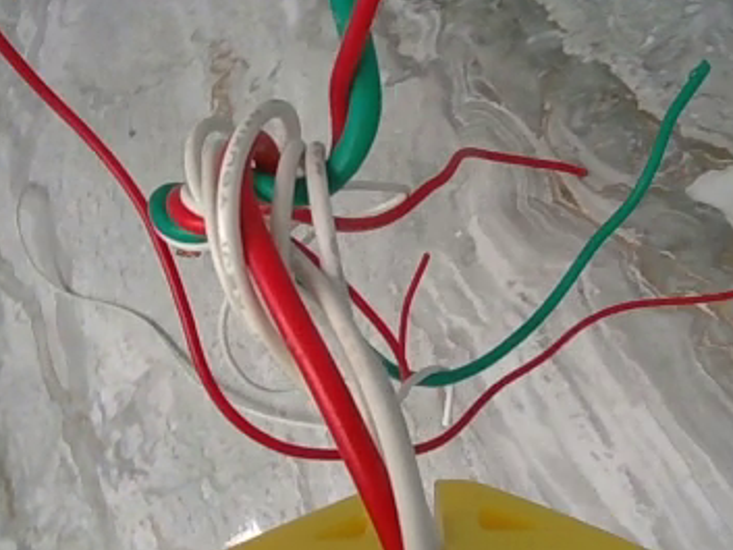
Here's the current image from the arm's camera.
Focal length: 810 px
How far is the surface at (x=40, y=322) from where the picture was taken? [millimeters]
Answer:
about 353 millimeters
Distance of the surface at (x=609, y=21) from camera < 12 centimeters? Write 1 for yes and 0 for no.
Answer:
0
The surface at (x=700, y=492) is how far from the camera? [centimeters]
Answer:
about 23.0 centimeters
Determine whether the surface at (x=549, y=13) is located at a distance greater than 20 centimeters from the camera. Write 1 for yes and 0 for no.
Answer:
1
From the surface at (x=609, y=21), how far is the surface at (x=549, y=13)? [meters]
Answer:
about 0.024 meters
